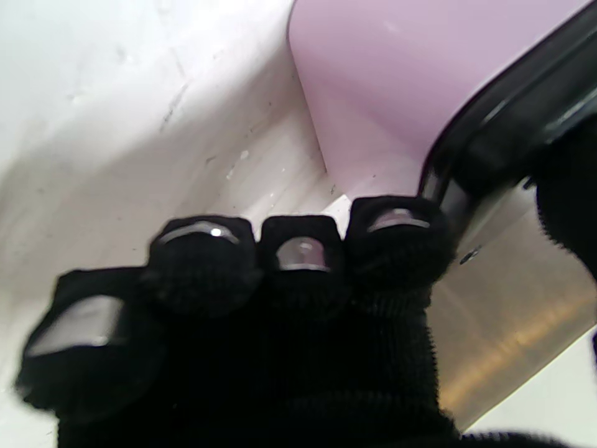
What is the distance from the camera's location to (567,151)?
3.33 inches

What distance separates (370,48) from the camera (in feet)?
0.283

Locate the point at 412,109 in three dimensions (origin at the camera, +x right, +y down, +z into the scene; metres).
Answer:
(0.029, -0.029, 0.087)

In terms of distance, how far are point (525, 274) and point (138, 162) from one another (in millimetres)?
450

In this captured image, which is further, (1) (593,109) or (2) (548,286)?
(2) (548,286)

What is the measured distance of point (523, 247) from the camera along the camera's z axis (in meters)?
0.424

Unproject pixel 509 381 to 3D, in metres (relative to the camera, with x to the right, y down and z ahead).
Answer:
(0.226, 0.169, 0.369)

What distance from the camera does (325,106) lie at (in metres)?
0.118

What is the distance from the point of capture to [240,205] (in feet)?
0.502

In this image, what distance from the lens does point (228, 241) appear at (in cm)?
7.7

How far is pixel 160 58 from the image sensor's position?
8.6 centimetres

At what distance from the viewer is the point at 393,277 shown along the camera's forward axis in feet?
0.266

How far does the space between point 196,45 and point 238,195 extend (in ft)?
0.221

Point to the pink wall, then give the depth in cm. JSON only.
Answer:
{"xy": [388, 80], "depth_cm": 8.7}

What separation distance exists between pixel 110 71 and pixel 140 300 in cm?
5.6

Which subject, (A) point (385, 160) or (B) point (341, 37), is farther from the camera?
(A) point (385, 160)

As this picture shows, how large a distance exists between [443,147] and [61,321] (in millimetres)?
94

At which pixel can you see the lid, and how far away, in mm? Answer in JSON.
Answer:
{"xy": [543, 93], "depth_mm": 80}

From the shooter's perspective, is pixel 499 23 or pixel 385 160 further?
pixel 385 160
